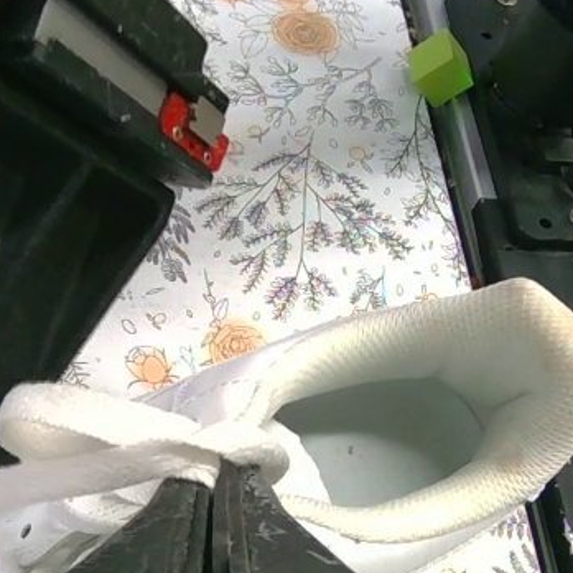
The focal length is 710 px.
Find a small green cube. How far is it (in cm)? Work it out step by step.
Pixel: (440, 66)
Endpoints: (422, 41), (456, 96)
Span in the image = √((456 - 422)² + (96 - 41)²) = 65 px
True span ≈ 3.6 cm
Depth = focal length × true span / span in the image = 710 × 3.6 / 65 = 39.3 cm
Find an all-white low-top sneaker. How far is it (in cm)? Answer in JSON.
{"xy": [381, 386], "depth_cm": 22.9}
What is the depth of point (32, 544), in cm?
18.0
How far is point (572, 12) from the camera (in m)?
0.327
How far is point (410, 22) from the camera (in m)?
0.441
